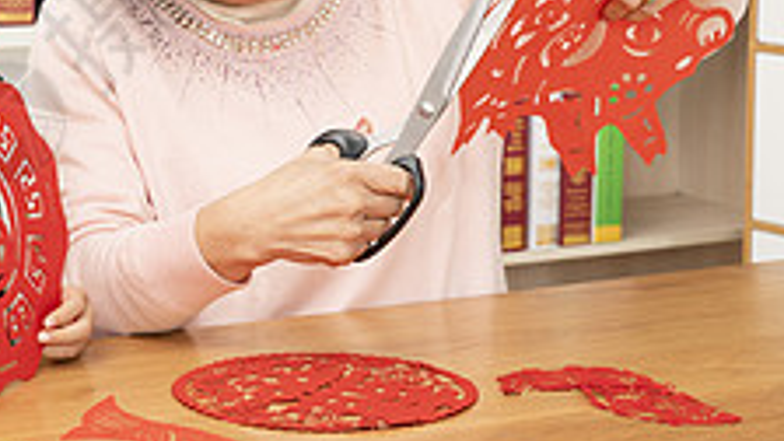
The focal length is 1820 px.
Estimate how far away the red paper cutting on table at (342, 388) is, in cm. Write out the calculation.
Opposite edges: (170, 392), (479, 394)
Actual size ~ 20.8 cm
Size in the image = sqrt((479 - 170)**2 + (394 - 392)**2) = 309 px
Distance from the camera = focal length * actual size / size in the image = 1820 * 20.8 / 309 = 122.5 cm
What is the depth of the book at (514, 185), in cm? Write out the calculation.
Opposite edges: (517, 122), (514, 253)
Actual size ~ 20.5 cm
Size in the image = sqrt((517 - 514)**2 + (253 - 122)**2) = 131 px
Distance from the camera = focal length * actual size / size in the image = 1820 * 20.5 / 131 = 284.8 cm
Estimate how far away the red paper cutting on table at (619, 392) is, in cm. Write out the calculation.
Opposite edges: (502, 375), (741, 421)
Actual size ~ 16.3 cm
Size in the image = sqrt((741 - 502)**2 + (421 - 375)**2) = 243 px
Distance from the camera = focal length * actual size / size in the image = 1820 * 16.3 / 243 = 122.1 cm
